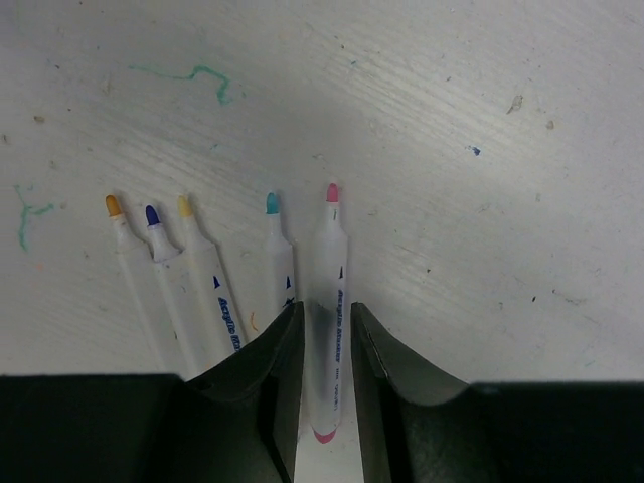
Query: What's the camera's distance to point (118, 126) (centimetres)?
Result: 14.2 centimeters.
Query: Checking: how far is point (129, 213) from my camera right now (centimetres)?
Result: Approximately 15.2 centimeters.
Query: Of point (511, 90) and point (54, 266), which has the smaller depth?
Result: Point (511, 90) is the nearer one.
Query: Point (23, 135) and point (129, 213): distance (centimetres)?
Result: Roughly 4.6 centimeters in a straight line.
